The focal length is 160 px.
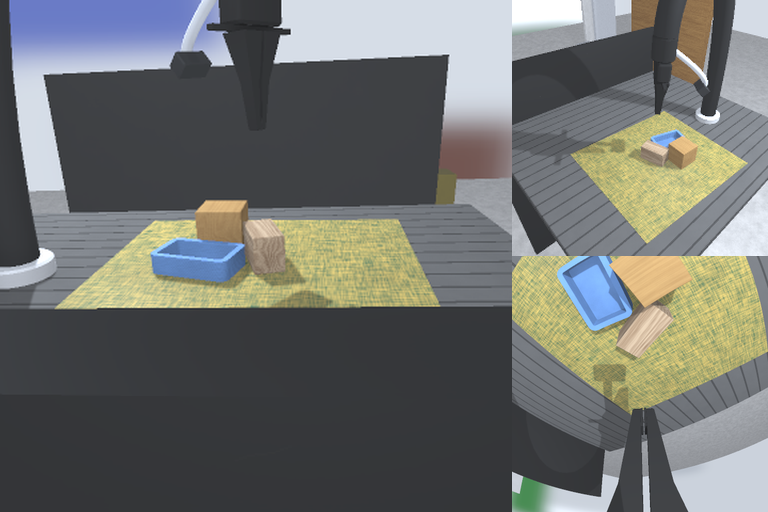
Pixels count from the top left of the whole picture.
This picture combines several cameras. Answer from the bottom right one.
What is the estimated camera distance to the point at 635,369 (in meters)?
0.305

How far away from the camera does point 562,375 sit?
31.6cm

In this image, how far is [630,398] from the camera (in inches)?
14.54

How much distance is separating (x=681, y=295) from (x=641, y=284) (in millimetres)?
88

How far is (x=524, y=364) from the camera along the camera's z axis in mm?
290

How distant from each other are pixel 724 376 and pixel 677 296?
0.673 ft

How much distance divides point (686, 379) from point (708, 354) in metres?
0.071

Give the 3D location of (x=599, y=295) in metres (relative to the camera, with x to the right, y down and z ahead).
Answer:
(-0.058, -0.125, 0.199)

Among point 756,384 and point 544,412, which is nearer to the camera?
point 756,384

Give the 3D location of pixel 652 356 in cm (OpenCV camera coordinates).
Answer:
(2.2, -5.0, 28.2)

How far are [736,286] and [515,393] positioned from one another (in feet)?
1.858

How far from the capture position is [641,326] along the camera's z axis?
0.192 metres

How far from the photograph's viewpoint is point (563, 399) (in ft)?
1.234

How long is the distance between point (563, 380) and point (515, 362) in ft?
0.417

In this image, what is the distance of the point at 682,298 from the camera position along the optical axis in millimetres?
205

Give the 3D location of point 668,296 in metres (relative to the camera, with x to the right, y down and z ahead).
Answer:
(0.039, -0.125, 0.203)

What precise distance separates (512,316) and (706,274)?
326mm

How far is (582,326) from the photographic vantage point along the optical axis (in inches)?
9.34

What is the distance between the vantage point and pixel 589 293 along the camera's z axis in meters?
0.196
